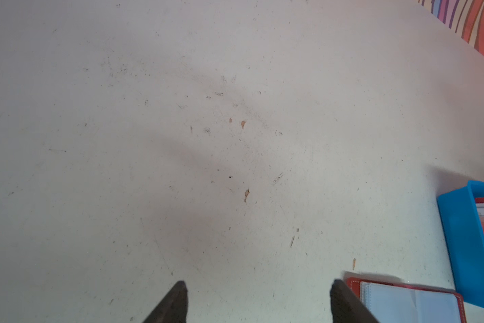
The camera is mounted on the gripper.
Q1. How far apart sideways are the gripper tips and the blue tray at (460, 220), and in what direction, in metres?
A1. The lateral offset of the blue tray at (460, 220) from the gripper fingertips is 0.227 m to the right.

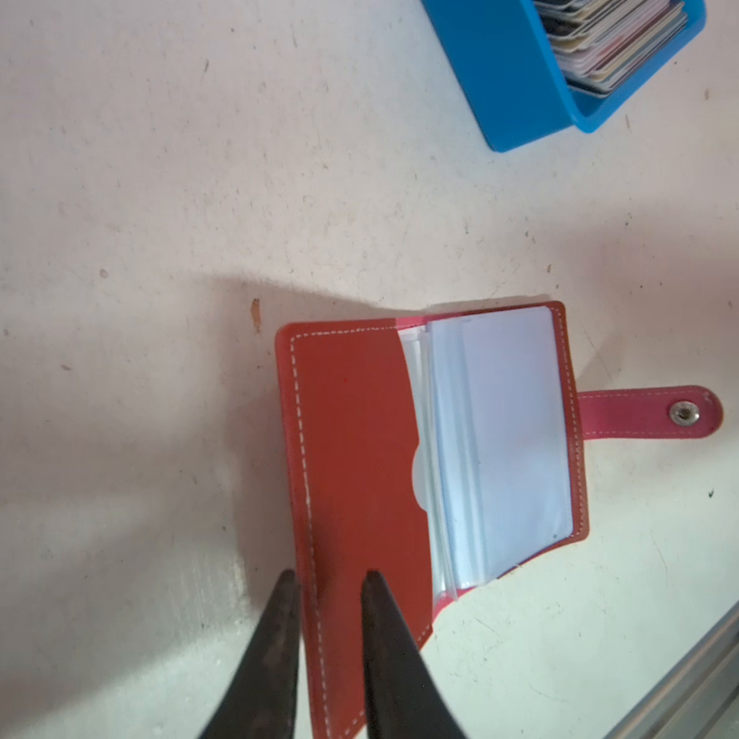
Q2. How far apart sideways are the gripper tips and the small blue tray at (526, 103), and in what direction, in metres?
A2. The lateral offset of the small blue tray at (526, 103) from the gripper fingertips is 0.075 m to the right.

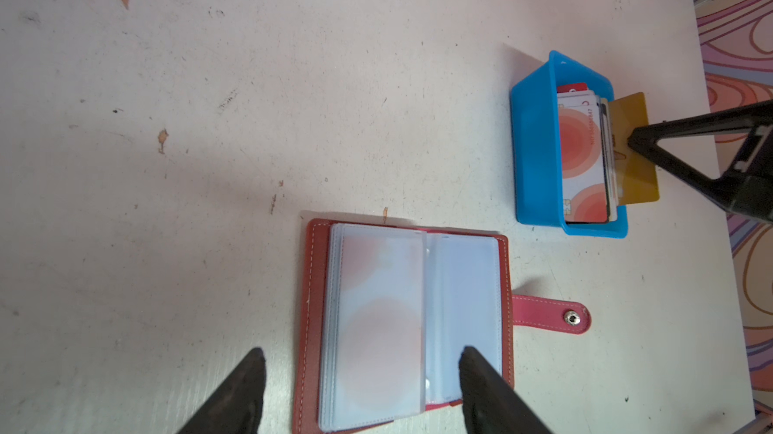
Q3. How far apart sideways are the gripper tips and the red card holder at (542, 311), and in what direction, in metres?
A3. The lateral offset of the red card holder at (542, 311) from the gripper fingertips is 0.135 m to the right.

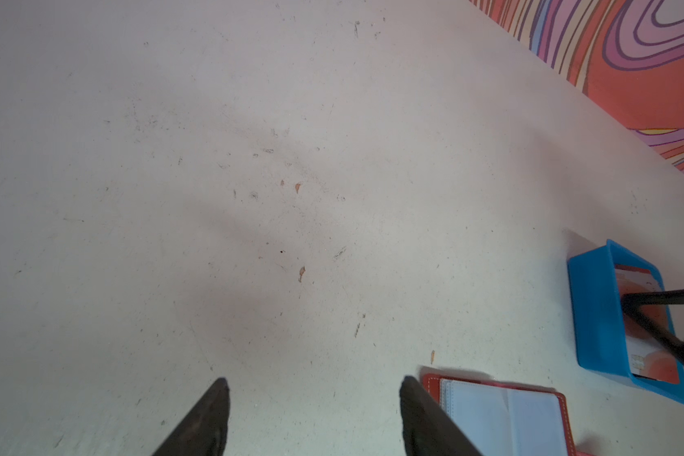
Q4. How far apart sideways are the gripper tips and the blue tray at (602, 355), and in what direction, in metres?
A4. The lateral offset of the blue tray at (602, 355) from the gripper fingertips is 0.273 m to the right.

